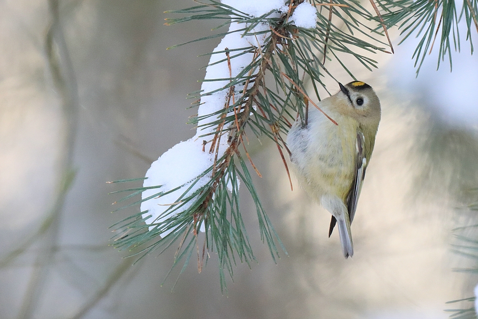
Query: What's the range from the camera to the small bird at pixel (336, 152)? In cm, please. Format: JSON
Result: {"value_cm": 23.3}
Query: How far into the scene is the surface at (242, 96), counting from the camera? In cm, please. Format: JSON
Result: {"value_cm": 15.5}
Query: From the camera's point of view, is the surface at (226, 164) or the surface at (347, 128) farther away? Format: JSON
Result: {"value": "surface at (347, 128)"}
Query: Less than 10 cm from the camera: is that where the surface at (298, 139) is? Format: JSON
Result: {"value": false}
